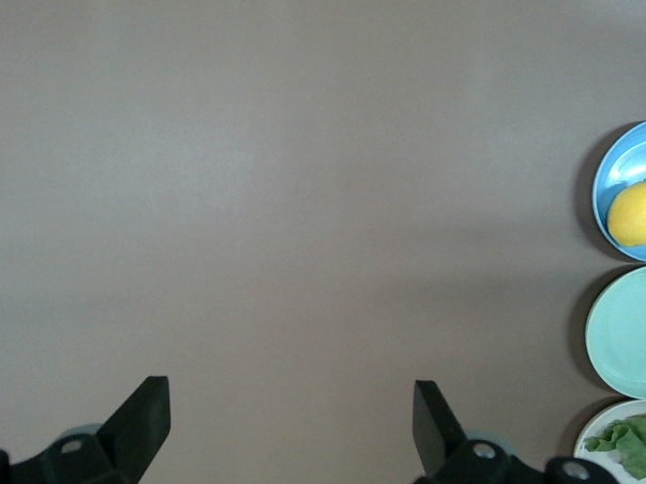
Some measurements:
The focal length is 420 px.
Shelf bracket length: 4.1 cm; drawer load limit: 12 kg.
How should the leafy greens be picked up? Gently, with a light pinch.
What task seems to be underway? The robot seems to be sorting or moving food items between plates.
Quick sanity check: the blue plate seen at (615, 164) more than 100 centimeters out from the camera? No.
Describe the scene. A mostly bare, greyish-beige surface fills the view, with two black gripper fingers at the bottom. Along the right edge are three partly visible dishes: a blue one with a yellow lemon-like item, an empty mint-green one, and a white one with leafy greens.
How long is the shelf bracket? 4.1 cm
